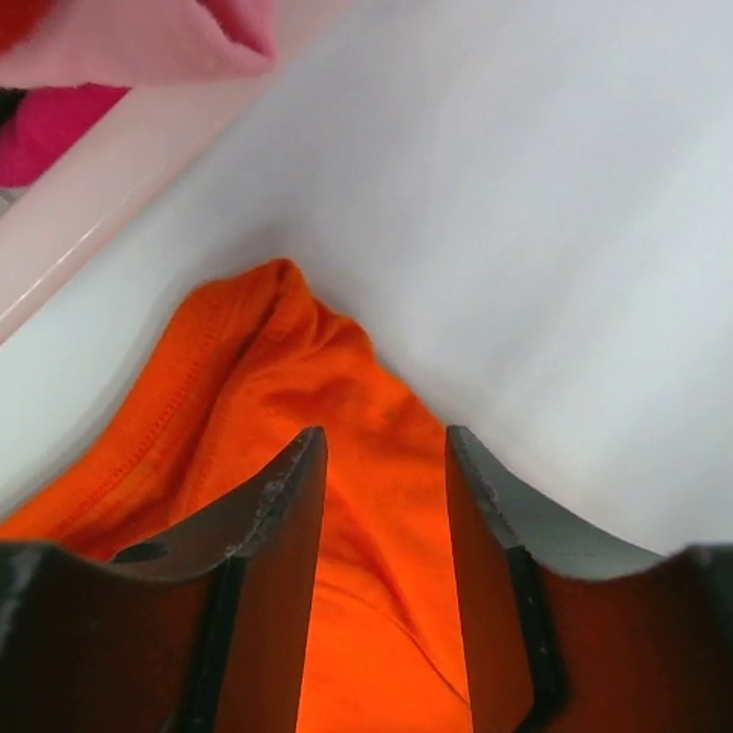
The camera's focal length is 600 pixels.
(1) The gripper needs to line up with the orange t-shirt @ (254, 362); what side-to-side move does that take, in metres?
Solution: Left 0.041 metres.
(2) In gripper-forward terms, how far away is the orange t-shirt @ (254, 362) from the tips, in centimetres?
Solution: 4.2 centimetres.
